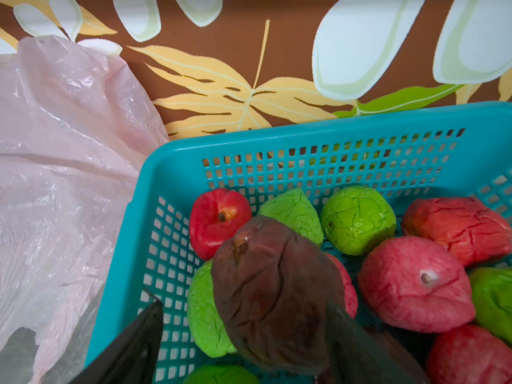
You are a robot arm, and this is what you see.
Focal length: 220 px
<question>The teal basket at 470,149 would vanish from the frame earliest under a pan in which direction, right or left?</question>
<answer>left</answer>
<question>Bucketing x into two bins where bin 0 is the left half, which does the part of the teal basket at 470,149 fall in, column 0 or column 1?</question>
<answer>column 1</answer>
